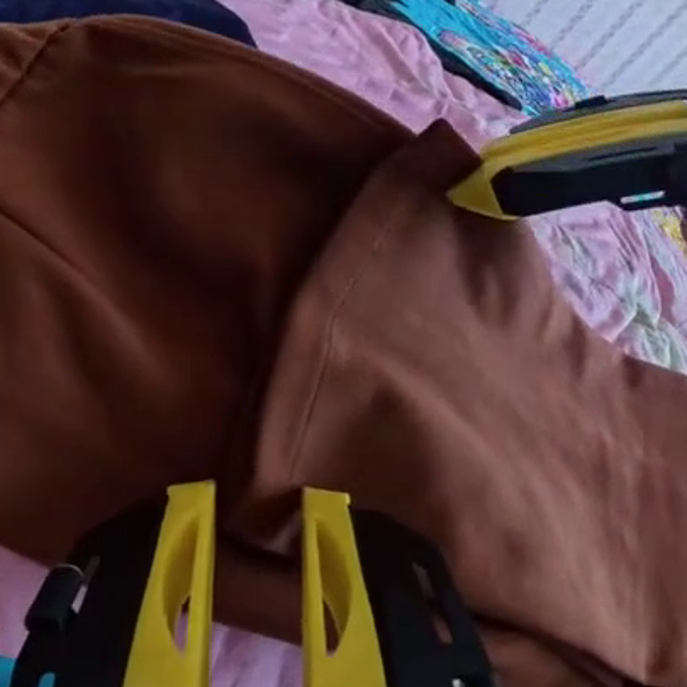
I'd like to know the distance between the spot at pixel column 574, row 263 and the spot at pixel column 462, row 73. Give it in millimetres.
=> 423 millimetres
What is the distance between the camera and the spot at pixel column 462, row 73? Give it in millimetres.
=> 777 millimetres
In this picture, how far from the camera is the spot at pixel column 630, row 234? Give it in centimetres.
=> 74.6 centimetres
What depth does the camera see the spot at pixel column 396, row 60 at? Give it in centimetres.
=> 61.5 centimetres
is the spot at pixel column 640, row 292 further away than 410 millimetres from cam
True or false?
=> True
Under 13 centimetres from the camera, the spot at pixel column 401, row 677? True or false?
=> True
